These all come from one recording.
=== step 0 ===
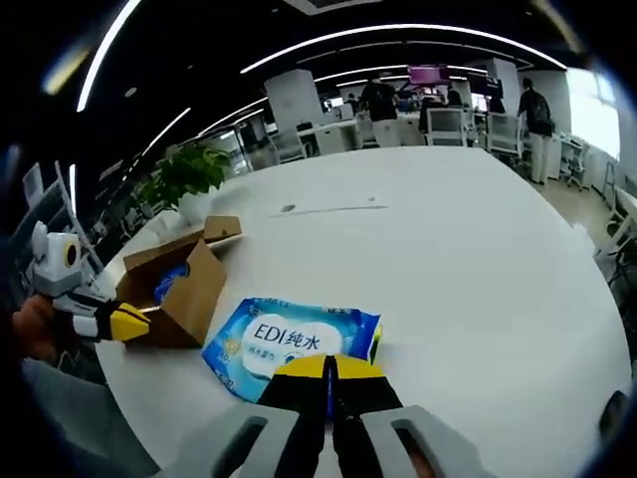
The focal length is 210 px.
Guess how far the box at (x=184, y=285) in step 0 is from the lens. 24.4 centimeters
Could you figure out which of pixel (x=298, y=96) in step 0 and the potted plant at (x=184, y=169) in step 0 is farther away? pixel (x=298, y=96) in step 0
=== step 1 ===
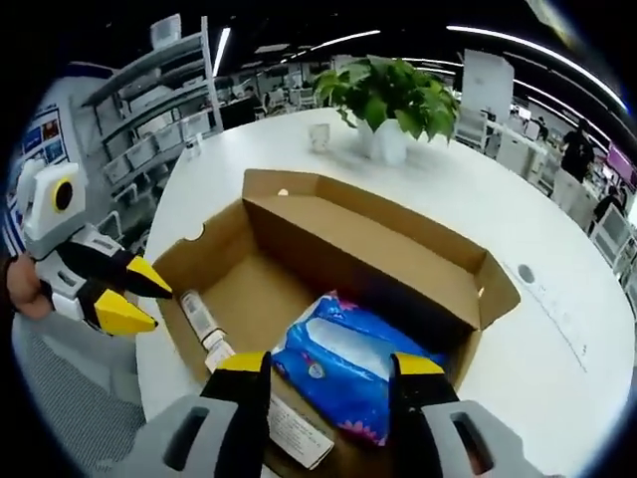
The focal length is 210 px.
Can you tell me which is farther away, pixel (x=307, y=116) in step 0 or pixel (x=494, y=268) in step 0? pixel (x=307, y=116) in step 0
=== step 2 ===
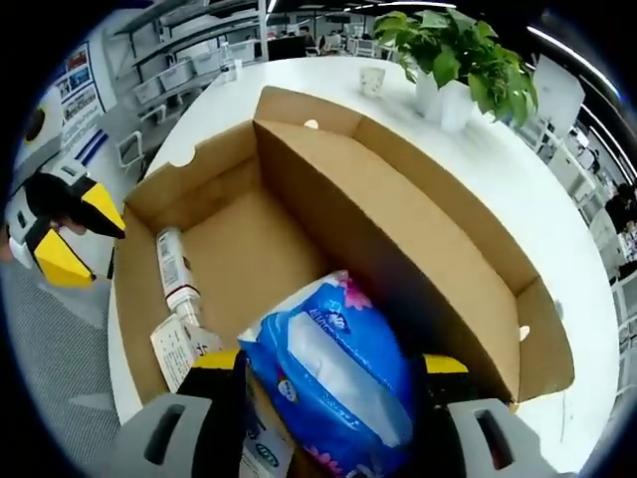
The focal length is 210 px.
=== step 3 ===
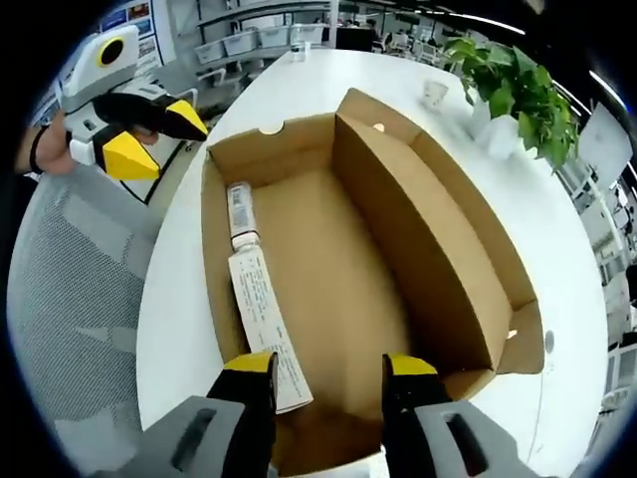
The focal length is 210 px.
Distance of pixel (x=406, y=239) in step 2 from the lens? 10.5 centimeters
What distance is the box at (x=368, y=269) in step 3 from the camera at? 21.5 centimeters
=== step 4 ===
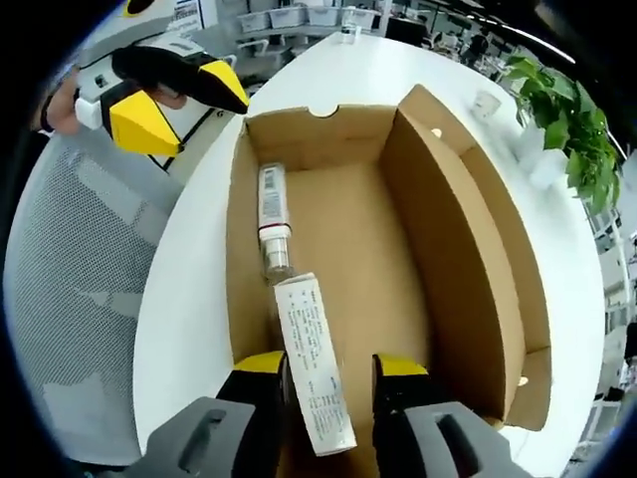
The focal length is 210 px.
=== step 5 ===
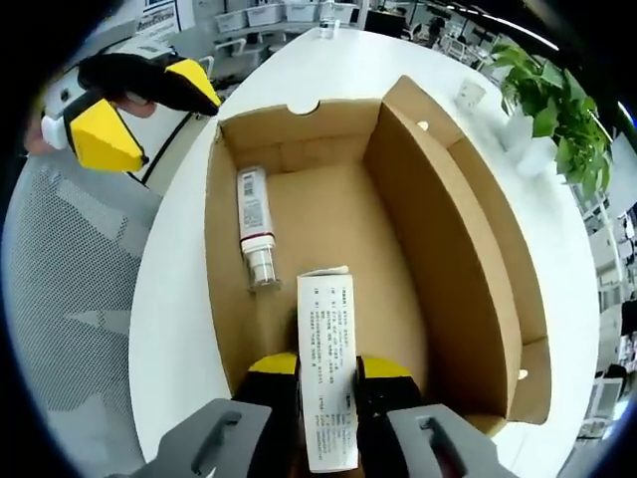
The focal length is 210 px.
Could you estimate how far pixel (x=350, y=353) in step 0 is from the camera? 16.1 centimeters
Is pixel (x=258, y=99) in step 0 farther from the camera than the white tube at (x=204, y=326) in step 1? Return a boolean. true
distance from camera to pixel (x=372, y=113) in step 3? 22.0 centimeters
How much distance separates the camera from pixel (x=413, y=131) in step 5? 14.8 centimeters
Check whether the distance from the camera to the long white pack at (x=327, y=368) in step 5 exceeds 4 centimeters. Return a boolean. true
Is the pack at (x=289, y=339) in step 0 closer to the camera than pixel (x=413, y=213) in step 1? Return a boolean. true
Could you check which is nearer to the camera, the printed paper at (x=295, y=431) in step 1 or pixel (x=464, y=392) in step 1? the printed paper at (x=295, y=431) in step 1
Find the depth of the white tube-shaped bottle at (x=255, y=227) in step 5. 16.6 centimeters
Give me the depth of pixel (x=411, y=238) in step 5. 18.1 centimeters
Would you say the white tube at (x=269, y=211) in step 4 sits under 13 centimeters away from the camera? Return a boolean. false
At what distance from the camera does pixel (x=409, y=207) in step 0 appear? 39.5 centimeters
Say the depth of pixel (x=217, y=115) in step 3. 150.7 centimeters
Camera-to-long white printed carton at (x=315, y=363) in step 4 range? 10.4 centimeters
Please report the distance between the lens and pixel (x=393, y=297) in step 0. 24.3 centimeters
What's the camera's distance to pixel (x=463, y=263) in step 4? 13.2 centimeters
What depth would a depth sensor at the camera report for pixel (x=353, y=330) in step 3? 18.8 centimeters
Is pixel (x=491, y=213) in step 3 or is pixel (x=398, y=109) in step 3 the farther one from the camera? pixel (x=398, y=109) in step 3
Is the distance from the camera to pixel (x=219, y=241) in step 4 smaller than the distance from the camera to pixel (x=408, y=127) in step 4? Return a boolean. false
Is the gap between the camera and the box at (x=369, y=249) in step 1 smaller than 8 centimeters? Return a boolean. false
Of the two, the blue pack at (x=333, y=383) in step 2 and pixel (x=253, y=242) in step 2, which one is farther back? pixel (x=253, y=242) in step 2
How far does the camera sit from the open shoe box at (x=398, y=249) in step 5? 19.9 centimeters
